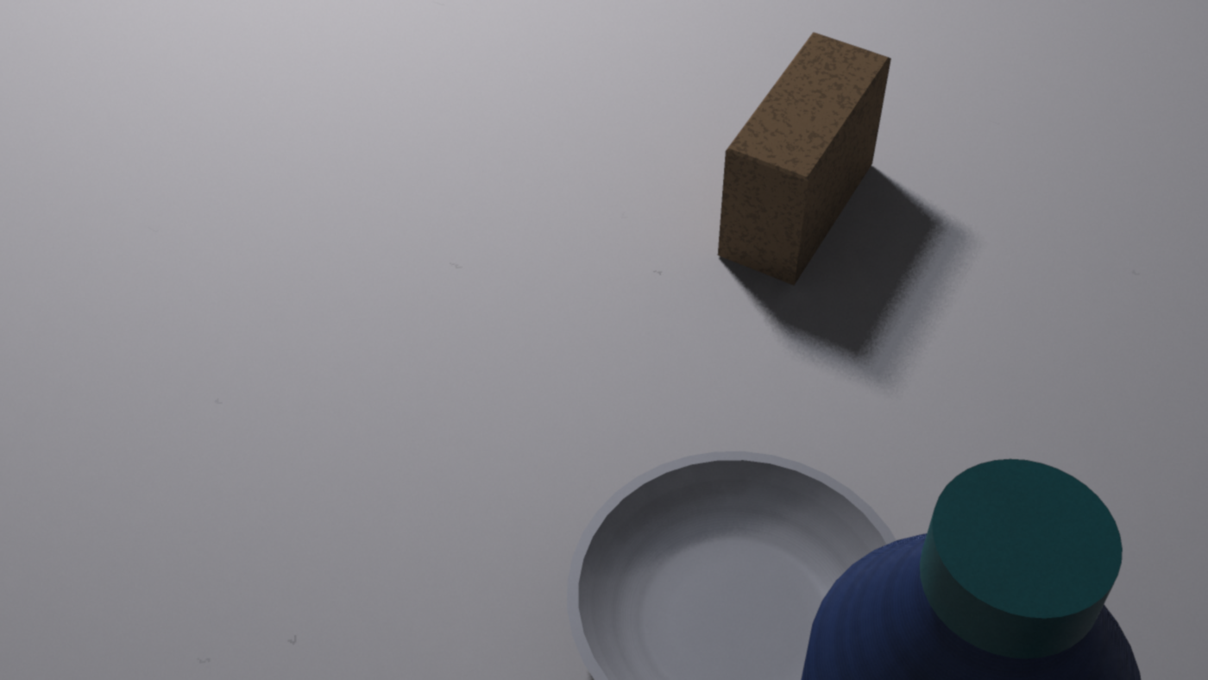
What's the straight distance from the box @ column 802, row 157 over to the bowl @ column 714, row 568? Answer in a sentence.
The distance of the box @ column 802, row 157 from the bowl @ column 714, row 568 is about 5.0 inches.

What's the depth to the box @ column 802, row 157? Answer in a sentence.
Relative to the camera, the box @ column 802, row 157 sits at a depth of 17.8 inches.

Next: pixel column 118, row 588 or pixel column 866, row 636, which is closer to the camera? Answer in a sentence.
Between pixel column 118, row 588 and pixel column 866, row 636, the one more in the foreground is pixel column 866, row 636.

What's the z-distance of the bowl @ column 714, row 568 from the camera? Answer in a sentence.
The z-distance from the camera to the bowl @ column 714, row 568 is 16.2 inches.

